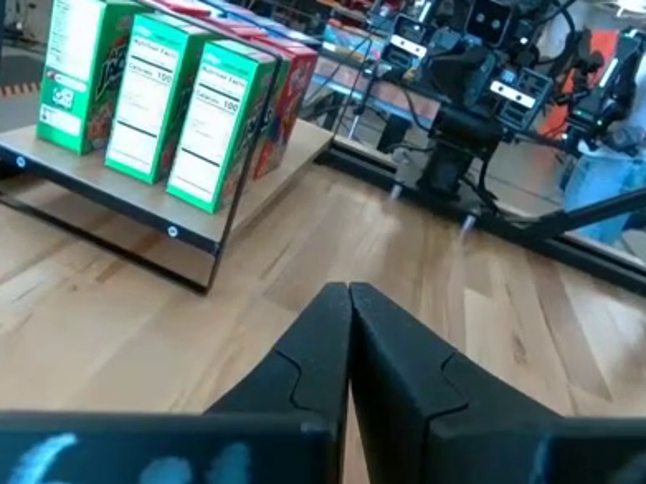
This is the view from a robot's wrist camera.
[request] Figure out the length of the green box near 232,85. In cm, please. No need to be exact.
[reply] 12 cm
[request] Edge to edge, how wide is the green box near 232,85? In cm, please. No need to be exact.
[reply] 5 cm
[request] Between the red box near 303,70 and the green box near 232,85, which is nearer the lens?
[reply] The green box
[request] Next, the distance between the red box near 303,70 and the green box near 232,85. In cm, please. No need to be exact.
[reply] 14 cm
